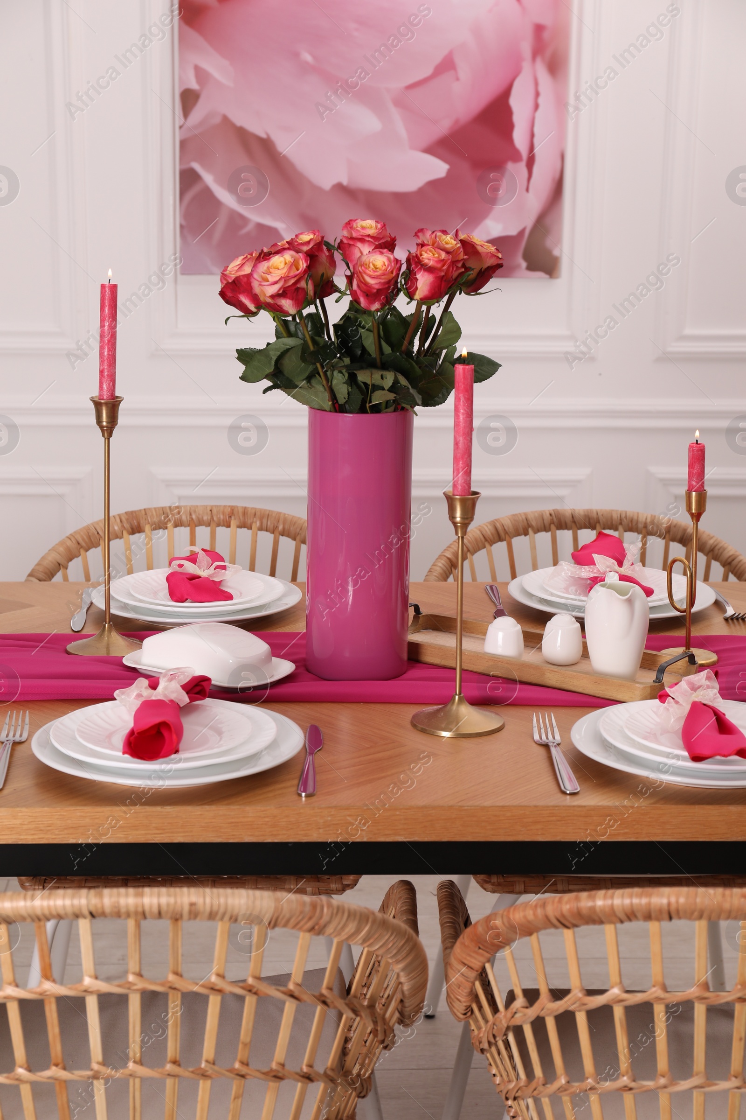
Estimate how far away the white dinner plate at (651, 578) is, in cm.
165.8
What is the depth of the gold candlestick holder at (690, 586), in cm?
135.6
